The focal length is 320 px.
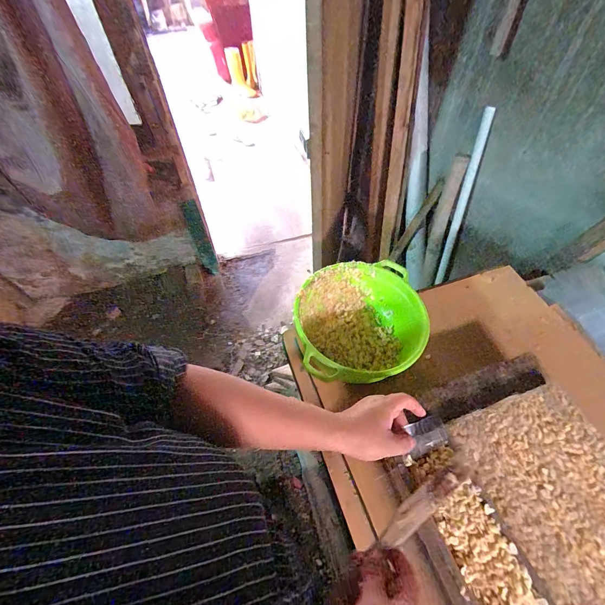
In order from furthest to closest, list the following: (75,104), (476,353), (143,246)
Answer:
(143,246)
(75,104)
(476,353)

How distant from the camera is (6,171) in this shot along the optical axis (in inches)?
42.44

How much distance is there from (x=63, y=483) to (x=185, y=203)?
4.278 ft

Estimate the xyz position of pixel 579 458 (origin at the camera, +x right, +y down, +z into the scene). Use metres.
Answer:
(0.356, 0.200, 0.410)

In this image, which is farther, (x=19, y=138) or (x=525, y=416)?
(x=19, y=138)

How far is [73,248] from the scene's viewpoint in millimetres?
1393

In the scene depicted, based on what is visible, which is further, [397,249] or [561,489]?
[397,249]

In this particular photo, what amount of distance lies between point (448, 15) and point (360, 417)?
118.3 centimetres

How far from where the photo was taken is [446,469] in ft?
1.259

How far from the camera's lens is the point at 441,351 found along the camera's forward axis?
0.572 metres

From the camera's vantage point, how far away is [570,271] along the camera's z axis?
0.727 meters

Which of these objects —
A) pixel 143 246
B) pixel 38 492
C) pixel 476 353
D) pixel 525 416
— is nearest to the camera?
pixel 38 492

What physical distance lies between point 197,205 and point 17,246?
0.748 m

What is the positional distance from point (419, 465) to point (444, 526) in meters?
0.063

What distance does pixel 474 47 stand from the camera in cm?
87.8

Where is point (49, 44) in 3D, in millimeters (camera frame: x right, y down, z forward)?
(-642, -655, 811)

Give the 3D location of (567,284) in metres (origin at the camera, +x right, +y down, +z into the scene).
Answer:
(0.590, -0.040, 0.712)

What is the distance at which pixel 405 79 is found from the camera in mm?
1047

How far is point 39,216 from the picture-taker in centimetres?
124.5

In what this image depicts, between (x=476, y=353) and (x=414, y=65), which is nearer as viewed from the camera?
(x=476, y=353)

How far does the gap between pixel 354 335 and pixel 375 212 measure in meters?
1.059

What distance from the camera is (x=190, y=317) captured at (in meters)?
1.638

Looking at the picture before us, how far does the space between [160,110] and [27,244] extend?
0.807 m
